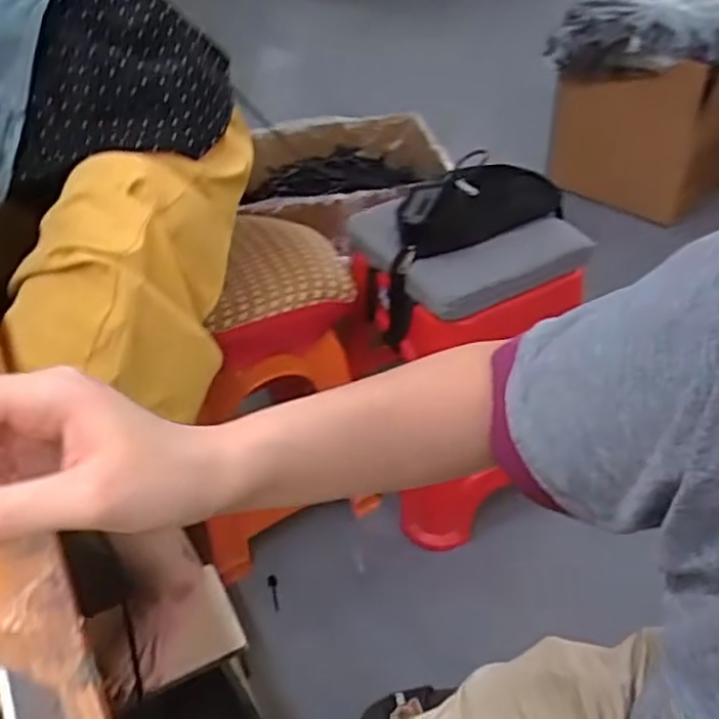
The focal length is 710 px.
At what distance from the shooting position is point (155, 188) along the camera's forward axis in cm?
73.6

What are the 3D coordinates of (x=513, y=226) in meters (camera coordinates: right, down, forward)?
(0.236, -0.203, 1.098)

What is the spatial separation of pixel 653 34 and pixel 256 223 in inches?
49.91

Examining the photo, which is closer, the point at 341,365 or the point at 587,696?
the point at 587,696

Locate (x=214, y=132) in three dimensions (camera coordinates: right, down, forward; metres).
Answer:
(-0.158, -0.247, 0.785)

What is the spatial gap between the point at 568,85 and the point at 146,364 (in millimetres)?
1498

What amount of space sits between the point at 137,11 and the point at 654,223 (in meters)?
1.666

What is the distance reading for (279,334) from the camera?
40.20 inches

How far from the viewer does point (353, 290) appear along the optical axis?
3.510ft

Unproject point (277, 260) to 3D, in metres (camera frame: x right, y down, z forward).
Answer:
(-0.125, -0.149, 1.085)

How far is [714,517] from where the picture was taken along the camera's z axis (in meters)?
0.263

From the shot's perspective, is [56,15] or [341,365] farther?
[341,365]

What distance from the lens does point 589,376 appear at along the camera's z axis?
31.9 cm

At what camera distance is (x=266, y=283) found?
1.047m

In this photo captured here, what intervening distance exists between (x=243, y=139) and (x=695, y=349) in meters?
0.684

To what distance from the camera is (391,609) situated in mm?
1148

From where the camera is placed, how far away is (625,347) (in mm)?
292

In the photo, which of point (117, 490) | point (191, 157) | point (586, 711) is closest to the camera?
point (117, 490)

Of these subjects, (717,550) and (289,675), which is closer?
(717,550)

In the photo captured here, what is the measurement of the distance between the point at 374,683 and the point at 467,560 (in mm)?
246

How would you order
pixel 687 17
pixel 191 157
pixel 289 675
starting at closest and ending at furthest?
1. pixel 191 157
2. pixel 289 675
3. pixel 687 17

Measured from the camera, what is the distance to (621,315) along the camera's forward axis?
0.312m

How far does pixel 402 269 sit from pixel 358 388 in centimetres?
69.9
